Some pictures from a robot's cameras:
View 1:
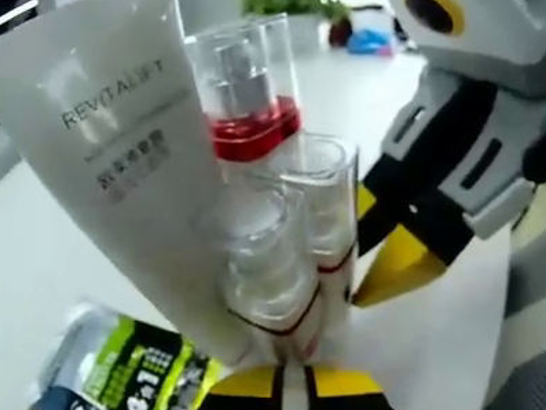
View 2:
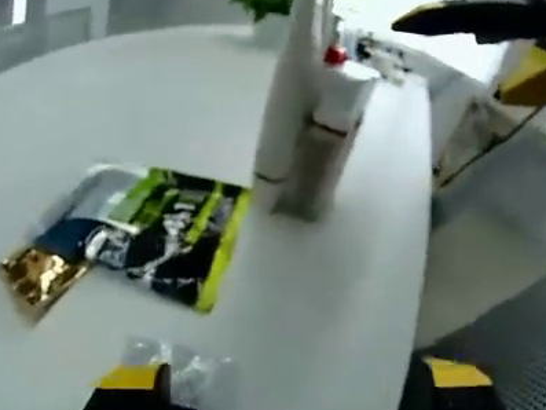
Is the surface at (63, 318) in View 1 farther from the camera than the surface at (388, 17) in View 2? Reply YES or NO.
NO
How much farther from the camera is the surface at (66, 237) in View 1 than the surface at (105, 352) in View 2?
0.173 m
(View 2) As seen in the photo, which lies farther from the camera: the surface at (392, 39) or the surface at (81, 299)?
The surface at (392, 39)
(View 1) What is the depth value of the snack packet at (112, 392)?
0.145 m
